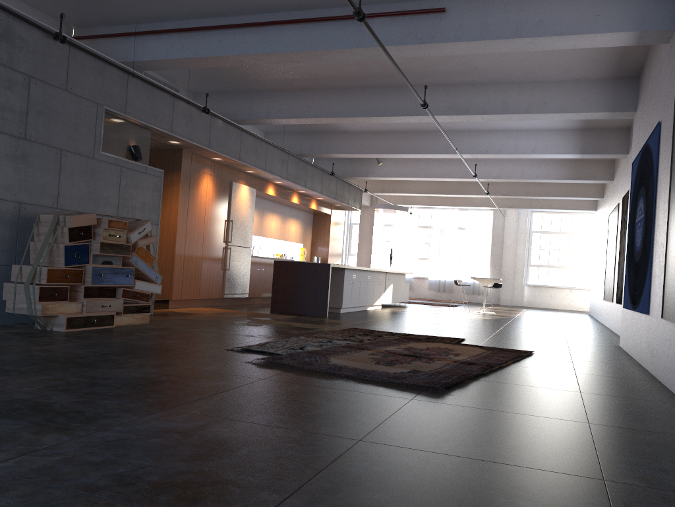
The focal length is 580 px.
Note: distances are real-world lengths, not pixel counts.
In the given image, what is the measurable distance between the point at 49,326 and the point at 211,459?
456 centimetres

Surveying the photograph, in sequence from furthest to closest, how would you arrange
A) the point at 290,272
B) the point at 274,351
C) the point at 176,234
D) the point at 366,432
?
the point at 290,272 → the point at 176,234 → the point at 274,351 → the point at 366,432

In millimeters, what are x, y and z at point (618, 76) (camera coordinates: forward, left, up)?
(8608, -3777, 2789)

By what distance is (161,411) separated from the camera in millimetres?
3125

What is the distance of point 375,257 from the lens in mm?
22242

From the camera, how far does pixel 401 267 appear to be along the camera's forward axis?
24.3 metres

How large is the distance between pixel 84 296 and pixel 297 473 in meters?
5.02

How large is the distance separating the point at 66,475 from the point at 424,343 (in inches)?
205

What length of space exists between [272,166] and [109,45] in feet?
14.3

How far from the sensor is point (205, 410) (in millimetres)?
3198

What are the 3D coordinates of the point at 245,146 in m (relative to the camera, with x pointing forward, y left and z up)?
(10.88, 2.18, 2.22)

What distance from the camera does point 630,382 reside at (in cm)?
526

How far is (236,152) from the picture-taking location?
1060 cm

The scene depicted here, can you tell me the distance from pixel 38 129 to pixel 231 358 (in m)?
3.74

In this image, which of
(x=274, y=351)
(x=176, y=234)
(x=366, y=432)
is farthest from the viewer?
(x=176, y=234)

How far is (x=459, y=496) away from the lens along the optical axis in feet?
7.18

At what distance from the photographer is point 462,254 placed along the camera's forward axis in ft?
77.7

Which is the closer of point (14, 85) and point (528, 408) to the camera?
point (528, 408)

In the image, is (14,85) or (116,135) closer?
(14,85)

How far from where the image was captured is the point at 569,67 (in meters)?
8.35

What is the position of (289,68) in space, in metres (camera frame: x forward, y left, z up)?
(9.24, 1.16, 3.12)

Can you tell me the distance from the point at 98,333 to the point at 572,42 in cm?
592

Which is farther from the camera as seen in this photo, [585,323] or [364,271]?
[585,323]
